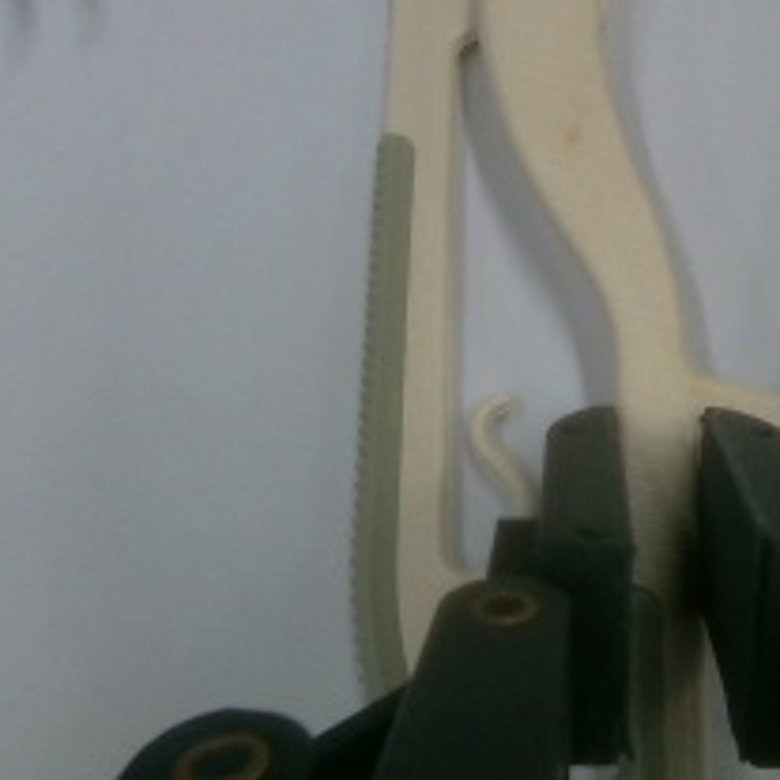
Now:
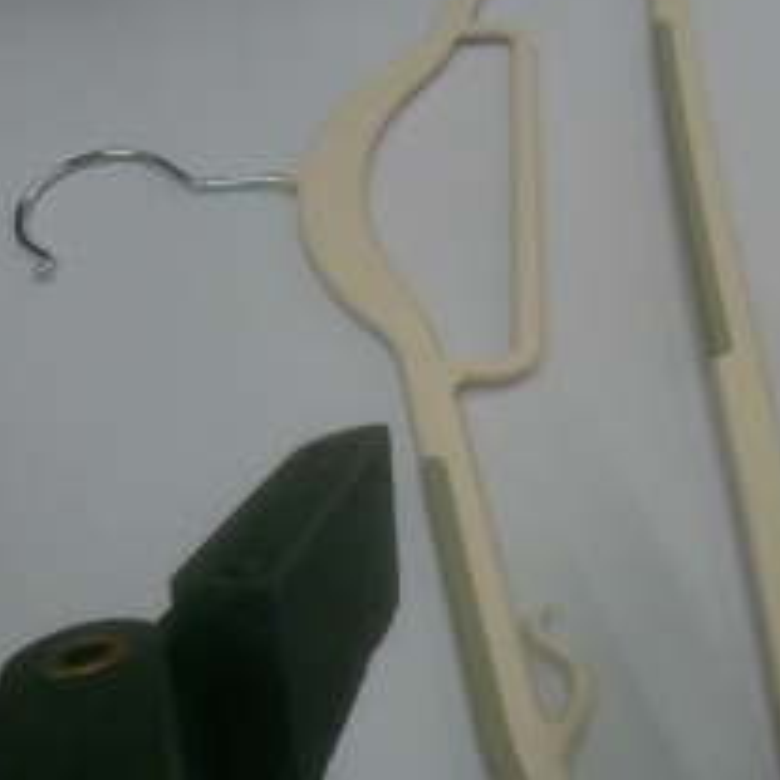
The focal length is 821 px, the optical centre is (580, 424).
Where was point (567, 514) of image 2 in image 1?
[578, 269]
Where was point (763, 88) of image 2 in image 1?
out of view
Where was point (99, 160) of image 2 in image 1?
out of view
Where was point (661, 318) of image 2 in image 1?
out of view
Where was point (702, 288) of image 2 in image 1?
out of view
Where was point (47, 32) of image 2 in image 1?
out of view
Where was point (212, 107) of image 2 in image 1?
out of view
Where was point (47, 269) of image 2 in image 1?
out of view
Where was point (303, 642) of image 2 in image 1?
on the gripper
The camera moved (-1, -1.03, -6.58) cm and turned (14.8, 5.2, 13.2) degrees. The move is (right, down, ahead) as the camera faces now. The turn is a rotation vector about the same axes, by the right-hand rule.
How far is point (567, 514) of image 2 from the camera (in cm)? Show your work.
In image 1: (578, 269)
Lens distortion: small
Without the rotation = (578, 269) rotated by (-14.8, -5.2, -13.2) degrees = (493, 494)
Parallax in x = 493 - 567 = -74 px
Pixels from centre = 493 - 580 = -87 px
Depth = (focal length * move right - pixels from centre * move ahead) / parallax = (821 * (-1) - (-87) * (-6.58)) / (-74) = (-821 - 572.46) / (-74) = -1393.46 / (-74) = 18.8 cm
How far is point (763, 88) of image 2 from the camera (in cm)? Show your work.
In image 1: out of view, so can't triangulate
Depth by eye ≈ 27.1 cm
